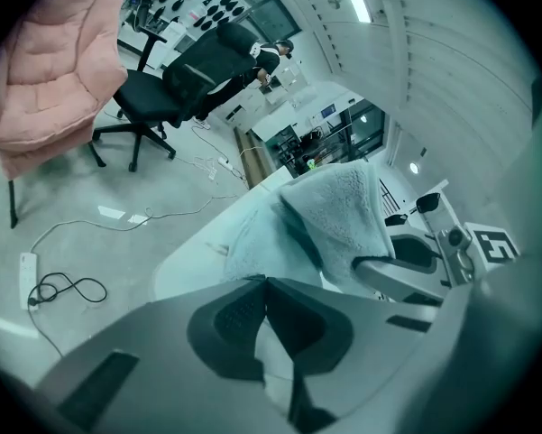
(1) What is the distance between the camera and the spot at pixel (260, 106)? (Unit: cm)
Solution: 225.2
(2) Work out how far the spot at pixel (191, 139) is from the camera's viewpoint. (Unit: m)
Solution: 1.263
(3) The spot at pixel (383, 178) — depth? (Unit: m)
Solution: 5.429
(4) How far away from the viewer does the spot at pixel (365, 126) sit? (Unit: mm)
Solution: 4165
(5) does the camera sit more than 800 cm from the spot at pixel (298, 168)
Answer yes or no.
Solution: No
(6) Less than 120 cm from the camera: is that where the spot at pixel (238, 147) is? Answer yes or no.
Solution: No
